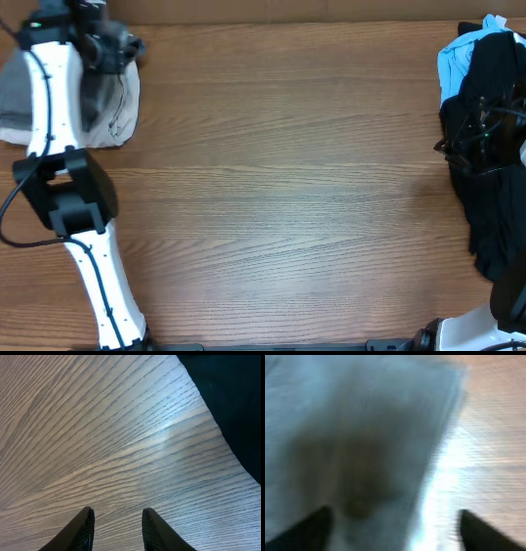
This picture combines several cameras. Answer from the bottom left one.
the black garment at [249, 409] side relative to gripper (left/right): right
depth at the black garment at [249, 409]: 13.9cm
